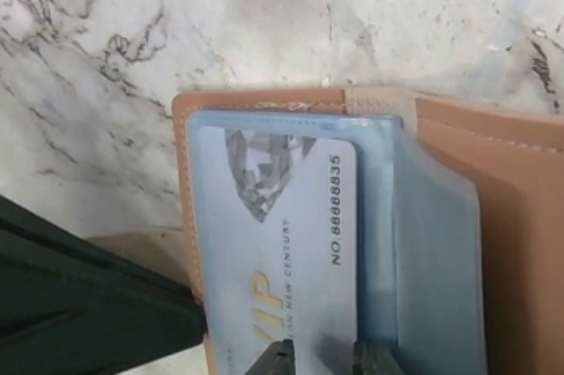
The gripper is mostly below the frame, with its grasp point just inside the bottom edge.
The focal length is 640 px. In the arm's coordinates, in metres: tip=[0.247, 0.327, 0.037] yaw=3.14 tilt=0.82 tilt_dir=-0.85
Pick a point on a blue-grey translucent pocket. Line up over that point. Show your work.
Blue-grey translucent pocket: pixel (438, 288)
Where the gripper would land: (338, 353)
Error right in the image ≈ 0.026 m
Error up in the image ≈ 0.021 m
Image right, in the arm's axes = (cos(yaw), sin(yaw)) = (cos(3.14), sin(3.14)) = (-1.000, 0.002)
Image up, in the arm's axes = (-sin(yaw), cos(yaw)) = (-0.002, -1.000)
Move = error right · image right + error up · image up = 0.026 · (-1.000, 0.002) + 0.021 · (-0.002, -1.000) = (-0.026, -0.021) m
Goal = tip + move = (0.247, 0.327) + (-0.026, -0.021) = (0.221, 0.306) m
Length of the move = √((-0.026)² + (-0.021)²) = 0.033 m
Lined up before moving (within 0.02 m)? 0.033 ≥ 0.02, so no
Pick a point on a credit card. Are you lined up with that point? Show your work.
Credit card: pixel (270, 247)
Where the gripper would land: (338, 353)
Error right in the image ≈ -0.020 m
Error up in the image ≈ 0.023 m
Image right, in the arm's axes = (cos(yaw), sin(yaw)) = (cos(3.14), sin(3.14)) = (-1.000, 0.002)
Image up, in the arm's axes = (-sin(yaw), cos(yaw)) = (-0.002, -1.000)
Move = error right · image right + error up · image up = -0.020 · (-1.000, 0.002) + 0.023 · (-0.002, -1.000) = (0.020, -0.023) m
Goal = tip + move = (0.247, 0.327) + (0.020, -0.023) = (0.267, 0.304) m
Length of the move = √(0.020² + (-0.023)²) = 0.030 m
Lined up (within 0.02 m)? 0.030 ≥ 0.02, so no
